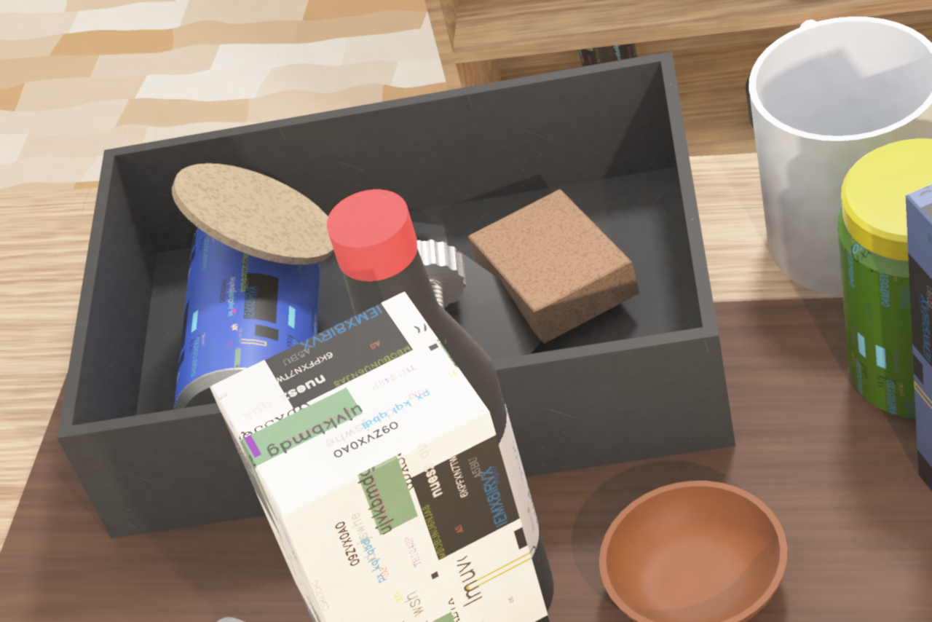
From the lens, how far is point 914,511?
836 millimetres

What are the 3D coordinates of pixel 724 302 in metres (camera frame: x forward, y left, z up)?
(0.945, -0.128, 0.004)

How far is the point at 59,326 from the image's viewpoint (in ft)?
3.39

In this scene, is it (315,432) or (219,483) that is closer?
(315,432)

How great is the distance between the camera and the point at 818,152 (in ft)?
2.86

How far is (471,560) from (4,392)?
43.0 centimetres

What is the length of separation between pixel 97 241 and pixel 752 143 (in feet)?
5.11

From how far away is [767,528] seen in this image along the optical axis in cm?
82.4

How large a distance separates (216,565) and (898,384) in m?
0.32

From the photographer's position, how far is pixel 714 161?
1.02m

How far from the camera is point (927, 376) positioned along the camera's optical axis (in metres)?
0.79

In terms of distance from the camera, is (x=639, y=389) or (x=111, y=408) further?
(x=111, y=408)

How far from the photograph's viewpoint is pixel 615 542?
2.736 feet

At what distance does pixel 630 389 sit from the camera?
0.85 m

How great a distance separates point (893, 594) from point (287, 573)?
27.2 cm

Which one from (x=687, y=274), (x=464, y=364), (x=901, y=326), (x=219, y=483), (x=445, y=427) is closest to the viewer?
(x=445, y=427)

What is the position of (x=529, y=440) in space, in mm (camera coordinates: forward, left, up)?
(875, -29, -59)

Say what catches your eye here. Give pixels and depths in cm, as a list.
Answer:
- bowl (693, 555): 83.8 cm
- mug (830, 100): 95.6 cm
